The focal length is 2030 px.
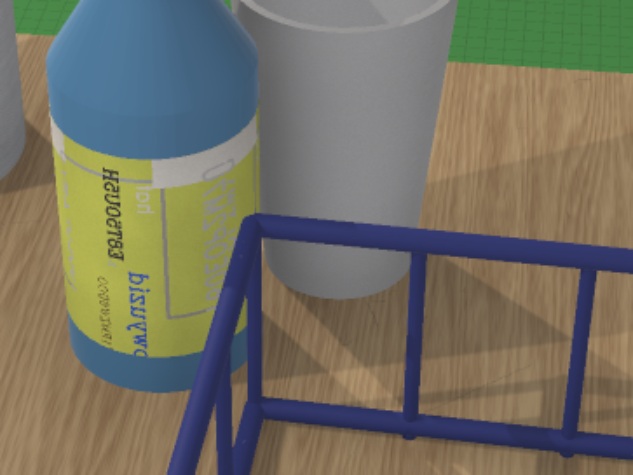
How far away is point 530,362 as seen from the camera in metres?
0.660

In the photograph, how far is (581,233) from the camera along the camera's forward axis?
0.716 m

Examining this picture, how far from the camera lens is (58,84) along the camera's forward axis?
0.594 meters

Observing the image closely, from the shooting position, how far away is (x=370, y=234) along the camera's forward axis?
0.584m

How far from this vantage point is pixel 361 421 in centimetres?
62.7

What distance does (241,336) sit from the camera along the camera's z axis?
0.650 metres

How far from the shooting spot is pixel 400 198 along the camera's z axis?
2.177ft
